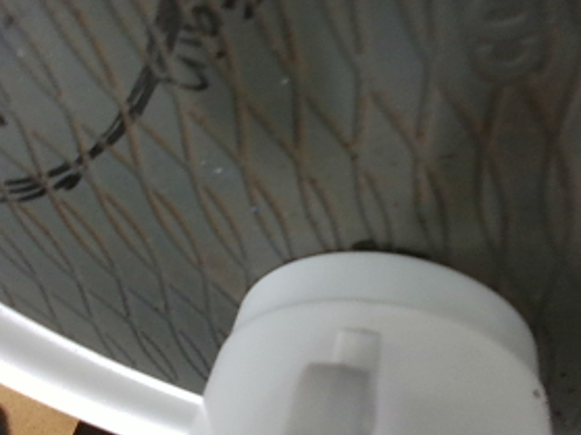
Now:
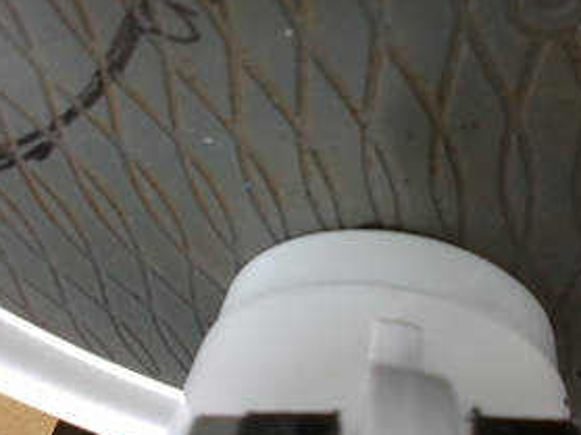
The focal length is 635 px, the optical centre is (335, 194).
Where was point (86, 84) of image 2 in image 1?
[109, 124]
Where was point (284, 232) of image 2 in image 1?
[288, 250]
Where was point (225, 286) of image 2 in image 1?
[237, 299]
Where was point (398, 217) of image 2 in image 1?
[390, 235]
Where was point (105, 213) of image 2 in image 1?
[127, 235]
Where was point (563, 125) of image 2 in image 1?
[527, 156]
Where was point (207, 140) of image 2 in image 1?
[217, 170]
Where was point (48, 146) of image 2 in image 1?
[76, 177]
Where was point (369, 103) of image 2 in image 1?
[357, 138]
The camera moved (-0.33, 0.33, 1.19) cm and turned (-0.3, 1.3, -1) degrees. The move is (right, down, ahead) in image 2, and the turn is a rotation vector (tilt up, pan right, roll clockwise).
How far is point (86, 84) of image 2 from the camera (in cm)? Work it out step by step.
Match in image 1: (109, 124)
Lens distortion: small
With the camera's turn undone = (109, 124) rotated by (0.3, -1.3, 1) degrees = (94, 116)
Disparity in y = 116 - 84 = 32 px
Pixels from centre = 116 - 194 = -78 px
Depth = (focal length * move down - pixels from centre * move ahead) / disparity = (635 * 0.33 - (-78) * 1.19) / 32 = (209.55 - (-92.82)) / 32 = 302.37 / 32 = 9.4 cm
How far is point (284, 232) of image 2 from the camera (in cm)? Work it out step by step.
Match in image 1: (288, 250)
Lens distortion: small
With the camera's turn undone = (288, 250) rotated by (0.3, -1.3, 1) degrees = (273, 246)
Disparity in y = 246 - 232 = 14 px
Pixels from centre = 246 - 194 = 52 px
Depth = (focal length * move down - pixels from centre * move ahead) / disparity = (635 * 0.33 - 52 * 1.19) / 14 = (209.55 - 61.88) / 14 = 147.67 / 14 = 10.5 cm
